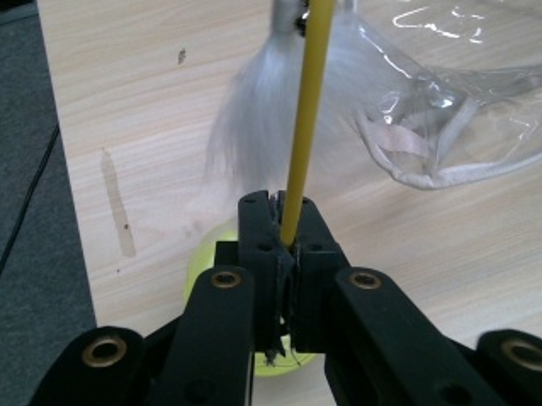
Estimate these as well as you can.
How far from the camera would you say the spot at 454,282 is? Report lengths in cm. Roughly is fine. The spot at 454,282 sits about 26 centimetres away.
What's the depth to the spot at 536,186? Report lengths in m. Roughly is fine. Depth: 0.29 metres.
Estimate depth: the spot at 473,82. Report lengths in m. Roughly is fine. 0.31 metres, roughly.
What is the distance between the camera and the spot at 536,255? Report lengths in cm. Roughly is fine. About 27 centimetres from the camera.
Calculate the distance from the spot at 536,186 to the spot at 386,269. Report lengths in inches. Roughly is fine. About 5 inches apart.
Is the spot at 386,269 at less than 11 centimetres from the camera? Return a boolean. false
